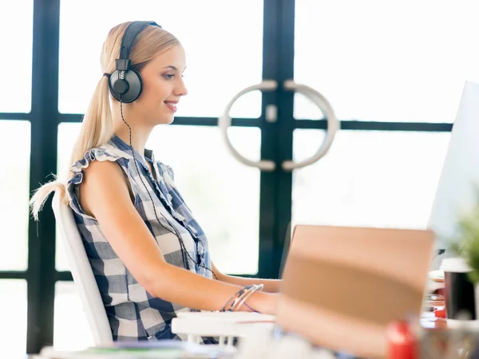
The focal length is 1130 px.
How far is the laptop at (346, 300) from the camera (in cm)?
170.6
